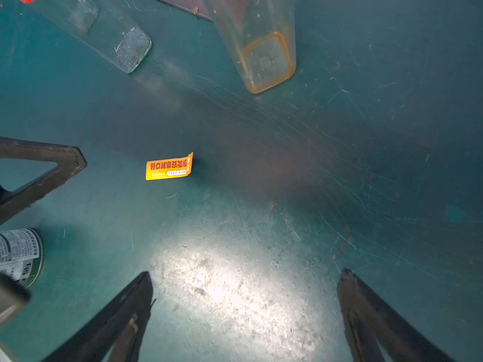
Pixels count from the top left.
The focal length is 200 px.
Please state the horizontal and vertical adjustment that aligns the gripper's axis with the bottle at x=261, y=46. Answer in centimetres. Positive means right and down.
(1.6, -9.8)

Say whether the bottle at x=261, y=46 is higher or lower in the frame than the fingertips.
Higher.

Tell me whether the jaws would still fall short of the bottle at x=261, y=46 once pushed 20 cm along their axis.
No.

